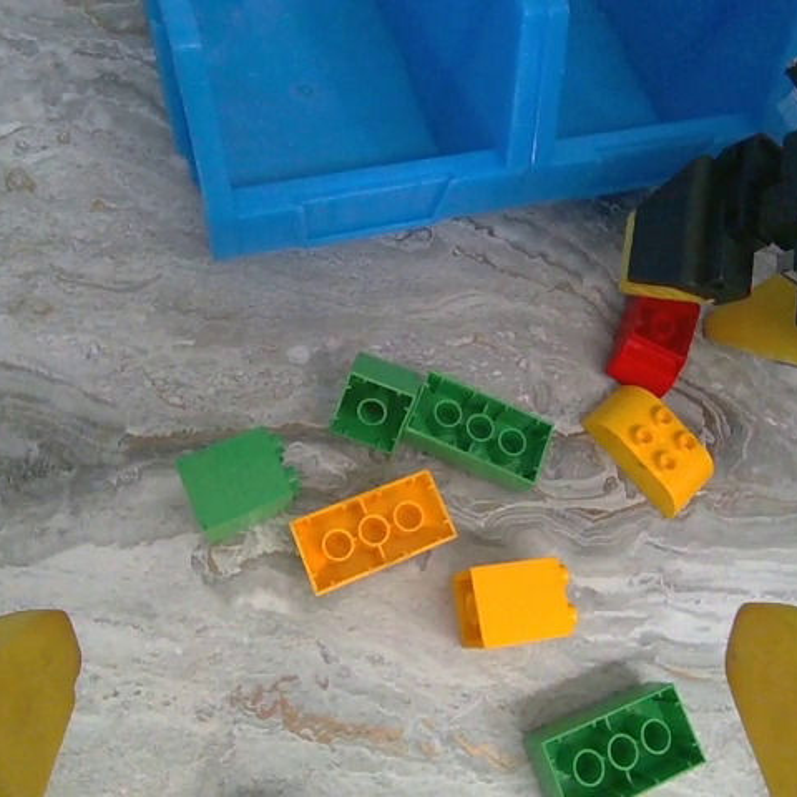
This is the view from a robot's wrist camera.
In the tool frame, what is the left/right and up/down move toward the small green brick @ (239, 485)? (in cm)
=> left 6.3 centimetres, then down 7.1 centimetres
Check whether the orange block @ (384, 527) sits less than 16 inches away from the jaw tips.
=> yes
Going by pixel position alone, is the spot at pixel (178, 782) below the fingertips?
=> yes
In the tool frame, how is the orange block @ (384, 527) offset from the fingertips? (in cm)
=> left 0.6 centimetres, then down 9.6 centimetres, then forward 15.7 centimetres
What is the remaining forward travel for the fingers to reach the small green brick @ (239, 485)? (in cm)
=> roughly 14.9 centimetres
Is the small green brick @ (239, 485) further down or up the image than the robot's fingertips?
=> up
